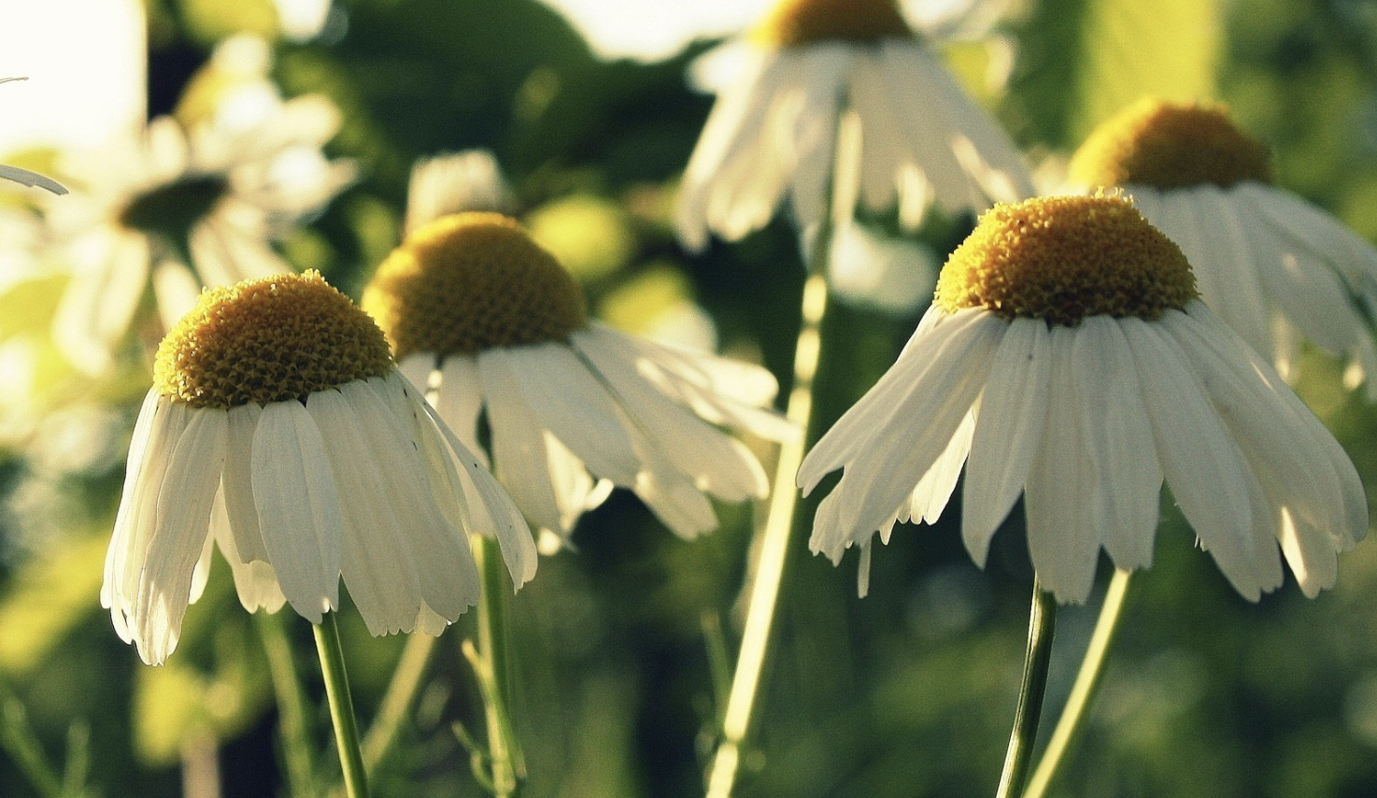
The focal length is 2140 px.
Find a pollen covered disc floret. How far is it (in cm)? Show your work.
Position in the image: (1068, 263)
Opposite edges: (946, 263), (1188, 263)
Span in pixels = 1188 - 946 = 242 px
True span ~ 1.3 cm
Distance = focal length * true span / span in pixels = 2140 * 1.3 / 242 = 11.5 cm
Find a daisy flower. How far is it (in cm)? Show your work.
Position in the image: (1088, 415)
Opposite edges: (889, 370), (1356, 473)
Span in pixels = sqrt((1356 - 889)**2 + (473 - 370)**2) = 478 px
True span ~ 2.5 cm
Distance = focal length * true span / span in pixels = 2140 * 2.5 / 478 = 11.2 cm
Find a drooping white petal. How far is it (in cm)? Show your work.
Position in the image: (1199, 459)
Opposite edges: (1136, 319), (1257, 597)
Span in pixels = sqrt((1257 - 1136)**2 + (597 - 319)**2) = 303 px
True span ~ 1.5 cm
Distance = focal length * true span / span in pixels = 2140 * 1.5 / 303 = 10.6 cm
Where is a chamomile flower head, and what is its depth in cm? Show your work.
Position in the image: (565, 382)
Opposite edges: (379, 266), (763, 493)
Span in pixels = sqrt((763 - 379)**2 + (493 - 266)**2) = 446 px
True span ~ 2.9 cm
Distance = focal length * true span / span in pixels = 2140 * 2.9 / 446 = 13.9 cm
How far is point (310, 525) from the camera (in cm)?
11.0
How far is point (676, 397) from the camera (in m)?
0.14
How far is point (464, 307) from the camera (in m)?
0.14
